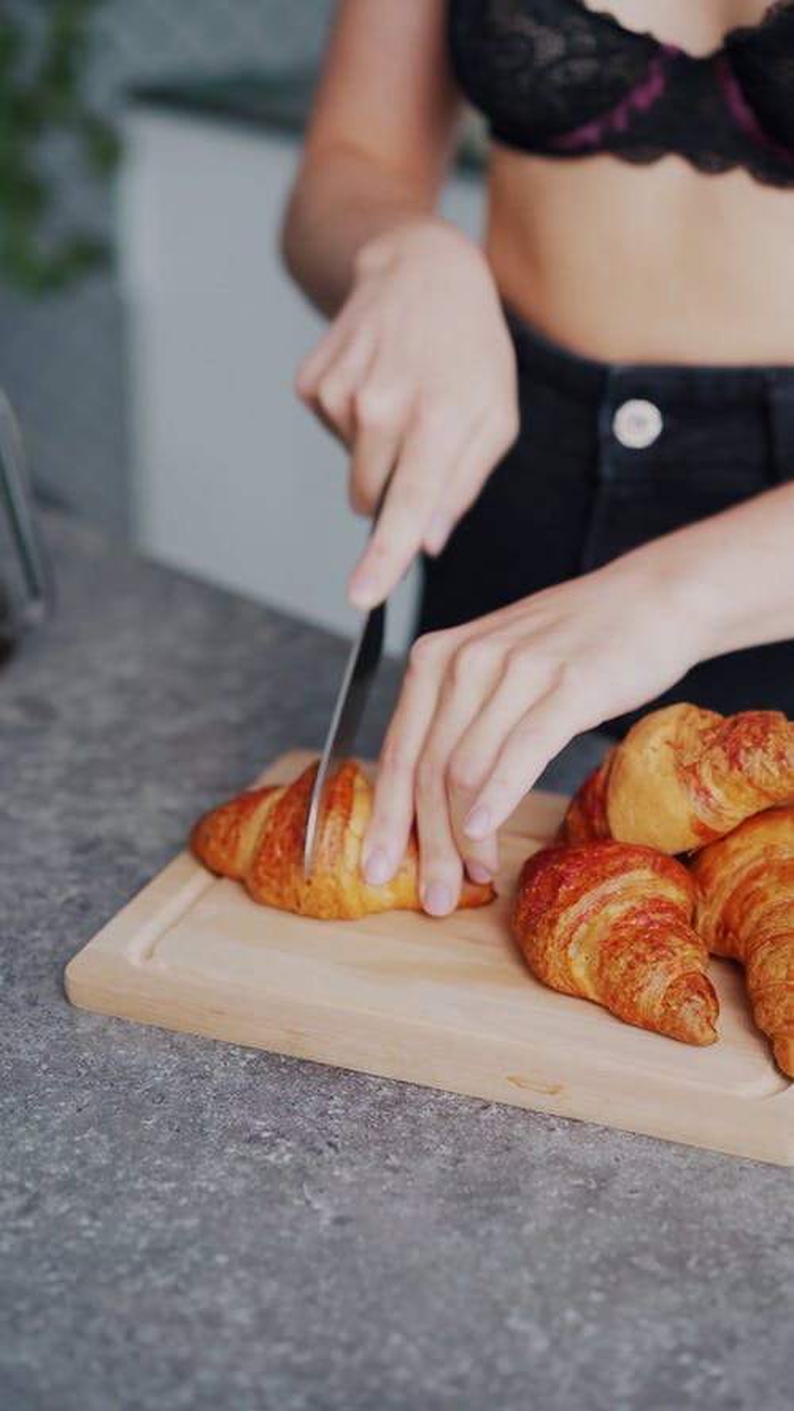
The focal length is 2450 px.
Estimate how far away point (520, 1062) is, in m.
0.971
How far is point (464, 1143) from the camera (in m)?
0.950
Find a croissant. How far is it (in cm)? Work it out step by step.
Pixel: (280, 849)
Edge pixels: (200, 821), (489, 897)
Apparent size = √((489 − 200)² + (897 − 821)²) = 299 px
True size ≈ 13.0 cm
Depth = focal length × true size ÷ apparent size = 2450 × 13.0 ÷ 299 = 106.5 cm
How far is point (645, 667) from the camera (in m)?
1.024
